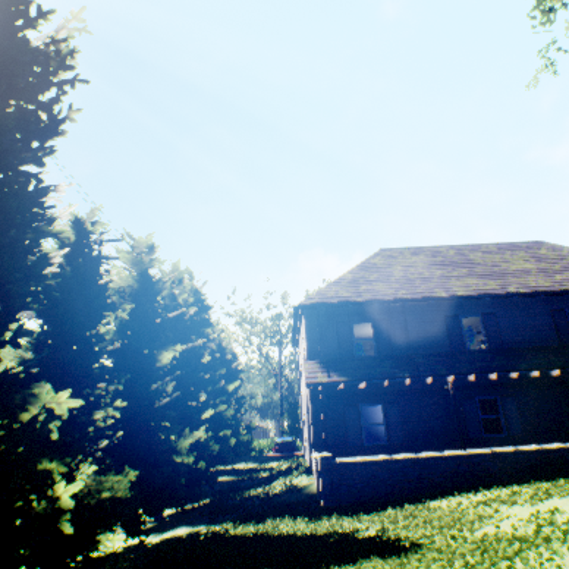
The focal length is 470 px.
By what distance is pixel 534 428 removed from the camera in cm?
2049

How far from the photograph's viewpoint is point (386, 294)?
22240 mm

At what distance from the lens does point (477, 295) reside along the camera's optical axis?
21.6 m

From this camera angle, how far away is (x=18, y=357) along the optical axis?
1146 cm

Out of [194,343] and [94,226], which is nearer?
[94,226]

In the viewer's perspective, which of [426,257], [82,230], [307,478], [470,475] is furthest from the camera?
[426,257]

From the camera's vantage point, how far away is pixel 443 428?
2051cm

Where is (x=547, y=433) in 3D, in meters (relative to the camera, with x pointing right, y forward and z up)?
(11.05, 20.44, -6.06)

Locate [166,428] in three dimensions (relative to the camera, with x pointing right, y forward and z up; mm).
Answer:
(-4073, 17349, -4867)

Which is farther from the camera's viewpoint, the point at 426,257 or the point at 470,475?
the point at 426,257

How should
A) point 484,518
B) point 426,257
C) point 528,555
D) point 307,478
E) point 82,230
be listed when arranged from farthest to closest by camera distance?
1. point 426,257
2. point 307,478
3. point 82,230
4. point 484,518
5. point 528,555

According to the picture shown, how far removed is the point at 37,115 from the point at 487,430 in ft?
66.9

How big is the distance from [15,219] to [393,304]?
17.6 metres

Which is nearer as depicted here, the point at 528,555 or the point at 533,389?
the point at 528,555

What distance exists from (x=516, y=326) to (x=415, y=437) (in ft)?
22.6

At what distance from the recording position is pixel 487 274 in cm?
2380

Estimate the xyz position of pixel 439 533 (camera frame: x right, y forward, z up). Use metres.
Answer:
(3.27, 10.62, -5.11)

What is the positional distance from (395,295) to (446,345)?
3.10 metres

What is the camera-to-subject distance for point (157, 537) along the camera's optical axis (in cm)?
1756

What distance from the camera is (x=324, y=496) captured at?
49.7 ft

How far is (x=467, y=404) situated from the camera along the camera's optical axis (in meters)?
20.7

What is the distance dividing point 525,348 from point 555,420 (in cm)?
303

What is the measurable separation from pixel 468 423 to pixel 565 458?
524cm
